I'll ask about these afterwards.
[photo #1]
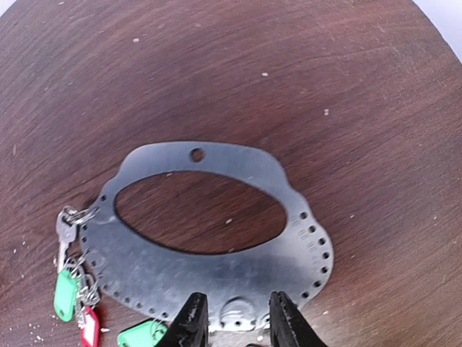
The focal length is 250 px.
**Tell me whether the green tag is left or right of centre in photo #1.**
Left

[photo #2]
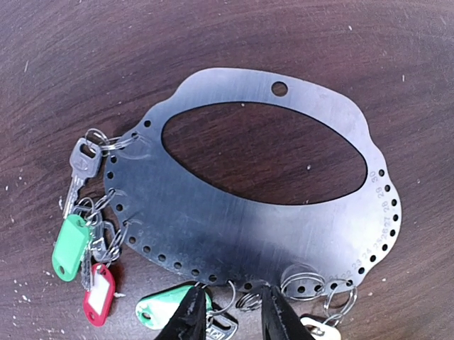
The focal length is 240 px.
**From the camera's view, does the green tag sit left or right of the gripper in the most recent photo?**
Left

